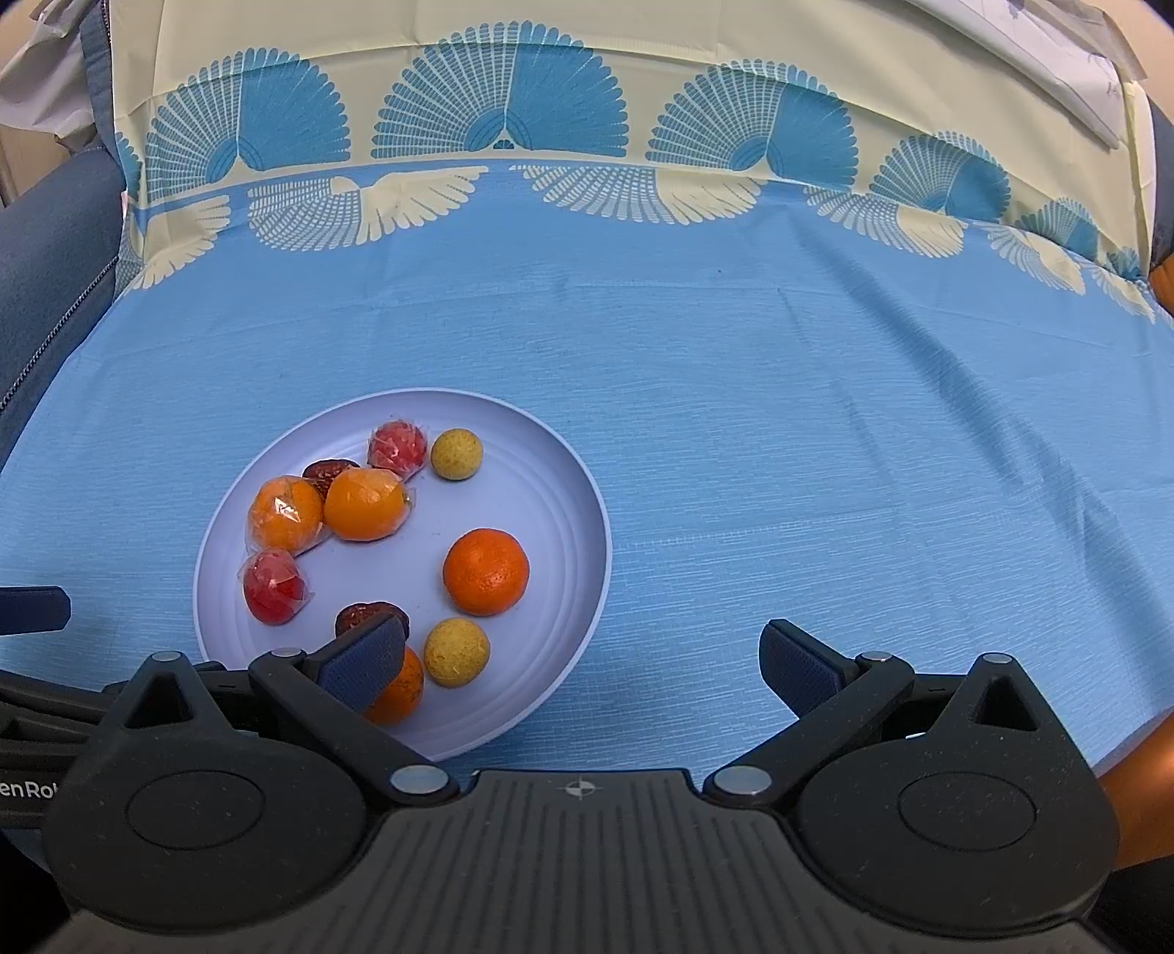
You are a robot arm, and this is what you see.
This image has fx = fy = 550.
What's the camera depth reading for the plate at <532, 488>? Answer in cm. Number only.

27.8

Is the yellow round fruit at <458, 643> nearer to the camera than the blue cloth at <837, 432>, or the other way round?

yellow round fruit

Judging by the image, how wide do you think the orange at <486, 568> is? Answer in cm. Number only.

3.7

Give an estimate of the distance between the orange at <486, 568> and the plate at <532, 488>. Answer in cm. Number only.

6.5

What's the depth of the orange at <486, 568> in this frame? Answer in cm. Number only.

22.4

